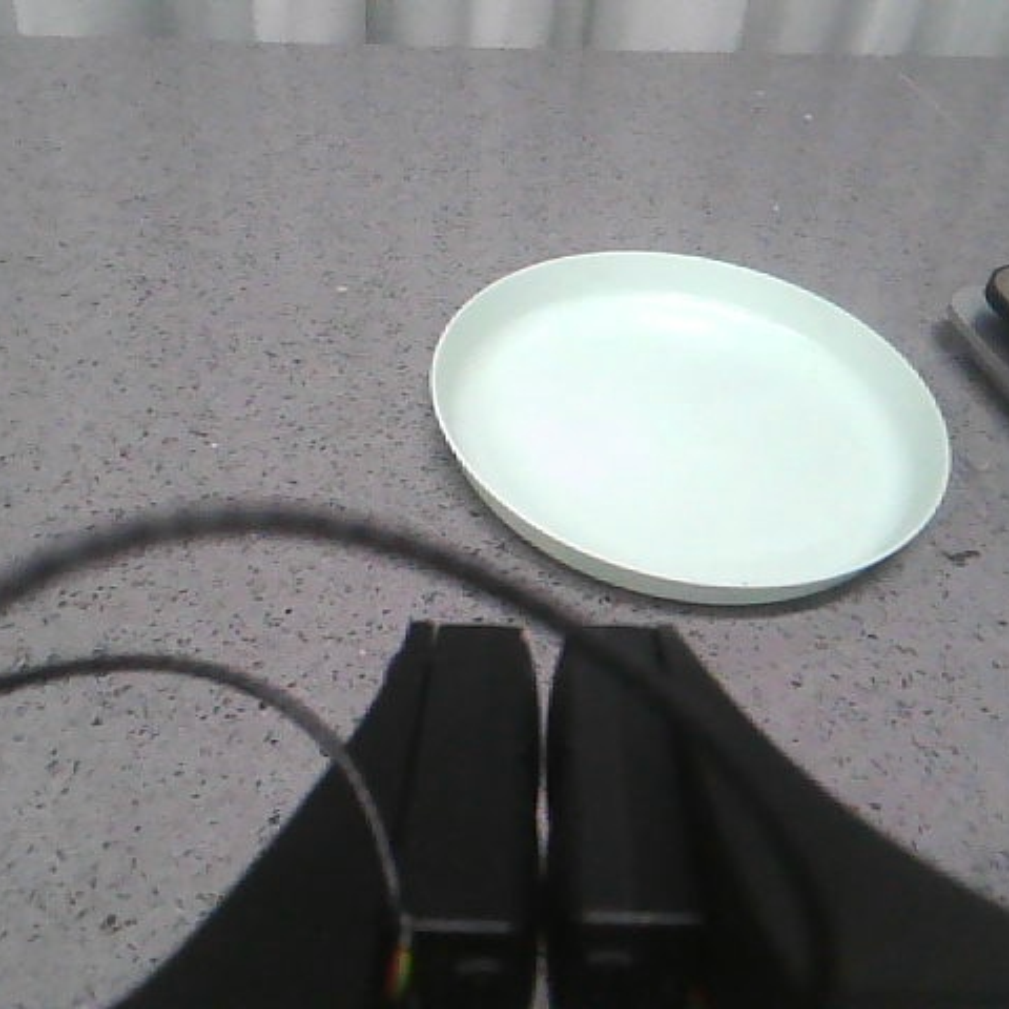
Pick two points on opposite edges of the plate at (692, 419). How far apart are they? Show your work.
Actual size ≈ 17.8 cm
Opposite edges: (430, 377), (945, 480)
Size in pixels = √((945 - 430)² + (480 - 377)²) = 525 px
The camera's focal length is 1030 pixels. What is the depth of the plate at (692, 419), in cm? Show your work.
Distance = focal length · actual size / size in pixels = 1030 · 17.8 / 525 = 34.9 cm
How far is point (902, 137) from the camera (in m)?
0.61
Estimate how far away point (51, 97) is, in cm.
52.5
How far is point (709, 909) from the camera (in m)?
0.08
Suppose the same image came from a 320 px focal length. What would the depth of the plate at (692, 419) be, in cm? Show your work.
Distance = focal length · actual size / size in pixels = 320 · 17.8 / 525 = 10.8 cm
